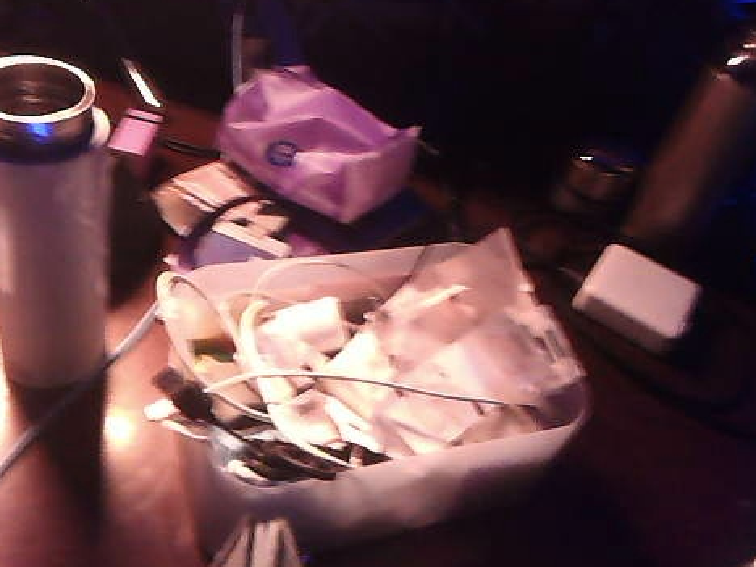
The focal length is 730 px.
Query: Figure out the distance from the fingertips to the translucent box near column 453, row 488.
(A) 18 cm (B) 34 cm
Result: (B)
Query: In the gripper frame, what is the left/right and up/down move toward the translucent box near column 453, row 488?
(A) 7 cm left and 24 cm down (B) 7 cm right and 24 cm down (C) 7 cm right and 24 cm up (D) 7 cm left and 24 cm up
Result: (B)
